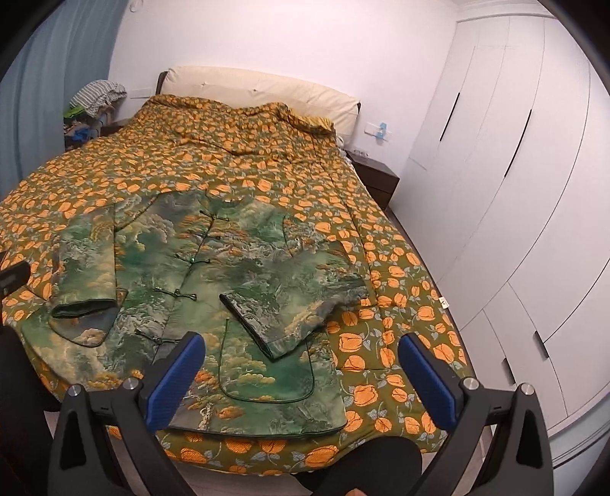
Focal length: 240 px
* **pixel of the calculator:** can't see any calculator
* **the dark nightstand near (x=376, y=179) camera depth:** 174.5 centimetres
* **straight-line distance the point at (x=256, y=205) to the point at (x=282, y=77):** 150.4 centimetres
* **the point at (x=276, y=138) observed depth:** 132.7 centimetres
